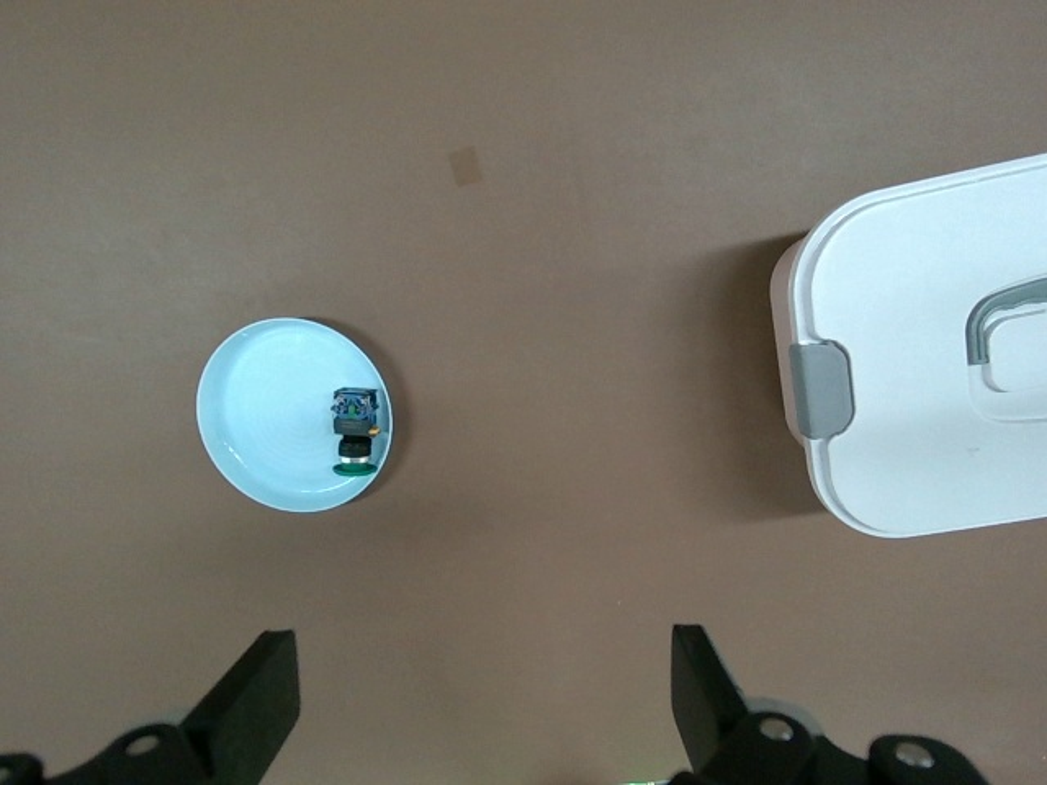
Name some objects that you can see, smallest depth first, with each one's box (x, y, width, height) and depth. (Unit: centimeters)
- white plastic storage box: [772, 155, 275, 381]; 40.4 cm
- small toy figure: [330, 388, 51, 88]; 57.1 cm
- light blue plate: [196, 319, 197, 193]; 60.4 cm

